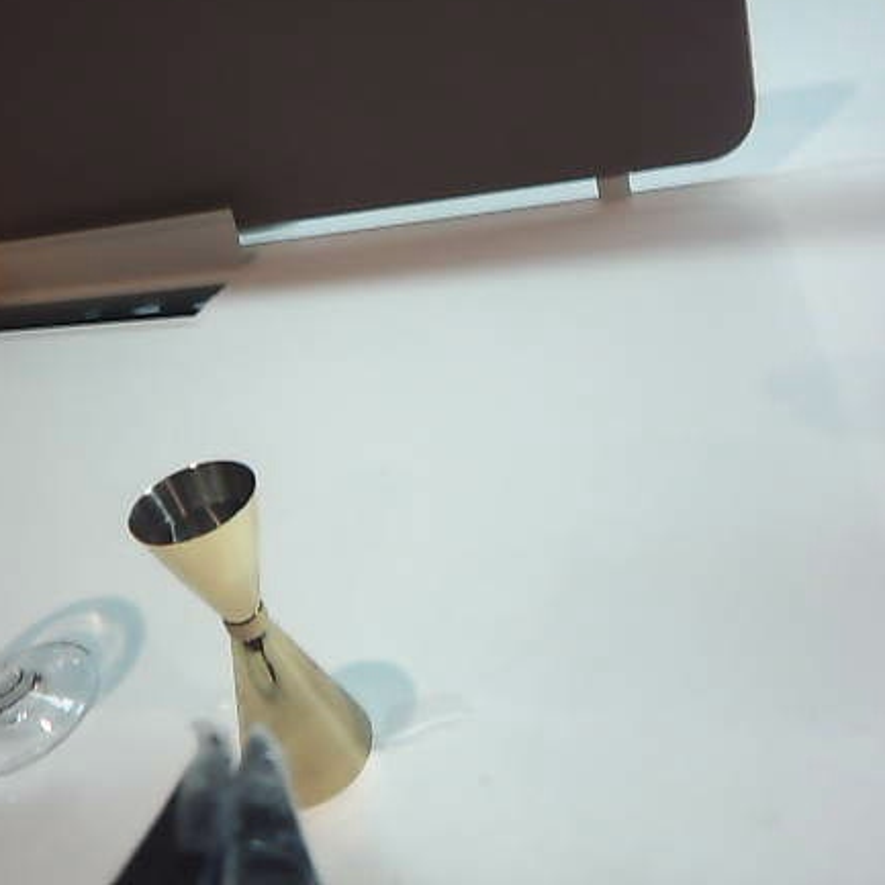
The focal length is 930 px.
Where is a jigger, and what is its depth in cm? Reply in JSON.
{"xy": [195, 518], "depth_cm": 31.2}
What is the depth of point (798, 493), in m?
0.39
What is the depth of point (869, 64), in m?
0.78
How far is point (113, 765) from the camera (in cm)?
38.2
